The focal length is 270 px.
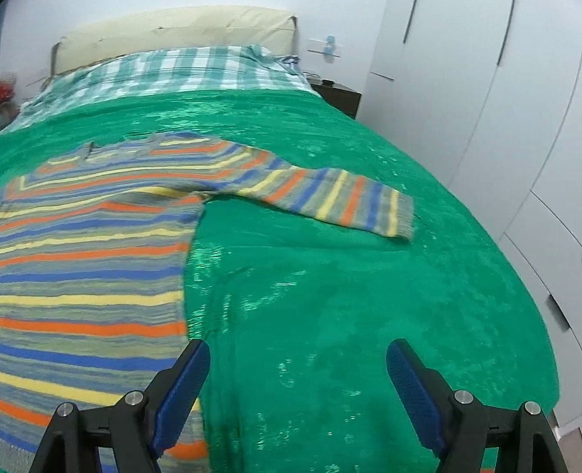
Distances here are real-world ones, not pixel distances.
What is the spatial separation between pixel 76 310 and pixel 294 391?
0.597 ft

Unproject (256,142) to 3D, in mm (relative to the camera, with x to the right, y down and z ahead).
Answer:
(-59, -165, 447)

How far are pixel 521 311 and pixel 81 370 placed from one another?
43.2cm

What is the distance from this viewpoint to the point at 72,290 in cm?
17.0

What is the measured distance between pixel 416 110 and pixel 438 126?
8.64 inches

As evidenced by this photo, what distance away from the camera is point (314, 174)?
36.9 cm

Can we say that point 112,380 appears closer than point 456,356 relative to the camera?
Yes

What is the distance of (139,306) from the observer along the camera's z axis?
0.18 m

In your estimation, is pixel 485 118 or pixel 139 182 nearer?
pixel 139 182

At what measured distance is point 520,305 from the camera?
227 mm

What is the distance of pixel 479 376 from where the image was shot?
164 mm

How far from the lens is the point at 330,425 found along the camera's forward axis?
13.8cm

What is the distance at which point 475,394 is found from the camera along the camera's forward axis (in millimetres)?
152

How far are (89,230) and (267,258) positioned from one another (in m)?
0.20

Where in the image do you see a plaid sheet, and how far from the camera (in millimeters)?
[163,77], 1100 millimeters

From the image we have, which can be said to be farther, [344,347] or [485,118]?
[485,118]

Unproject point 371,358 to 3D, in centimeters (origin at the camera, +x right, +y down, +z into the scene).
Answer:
(6.0, 8.9, 17.8)

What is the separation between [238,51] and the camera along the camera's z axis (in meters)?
1.27
